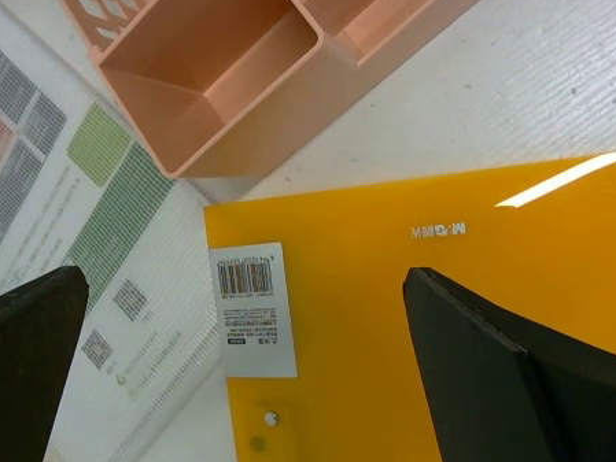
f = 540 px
Comparing how far the folder at (357,350) and the spot at pixel (93,328) are from the camera, the farther is the spot at pixel (93,328).
Looking through the camera, the spot at pixel (222,152) is about 217 mm away.
A straight line from the folder at (357,350) to the spot at pixel (222,152) would be 119 mm long.
The photo places the spot at pixel (402,427) at a depth of 270 mm.
A string stretched from the spot at pixel (472,65) to the spot at pixel (220,161) would measure 124 mm.
The scene depth at the spot at pixel (487,222) is 247 mm.
The depth of the spot at pixel (472,65) is 249 mm.
